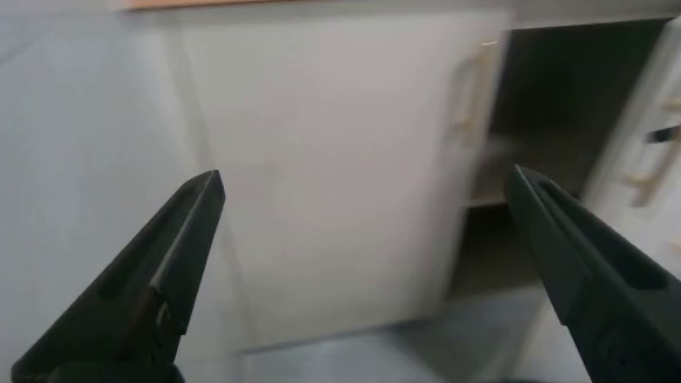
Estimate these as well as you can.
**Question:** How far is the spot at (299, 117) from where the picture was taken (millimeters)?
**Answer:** 493 mm

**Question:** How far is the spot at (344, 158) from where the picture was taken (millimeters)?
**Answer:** 552 mm

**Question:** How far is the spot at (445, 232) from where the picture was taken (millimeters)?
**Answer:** 704 mm

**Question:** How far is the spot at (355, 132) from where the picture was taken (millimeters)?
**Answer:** 529 mm

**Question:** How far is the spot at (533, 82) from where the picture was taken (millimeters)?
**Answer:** 547 mm

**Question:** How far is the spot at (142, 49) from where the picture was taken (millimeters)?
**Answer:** 356 mm

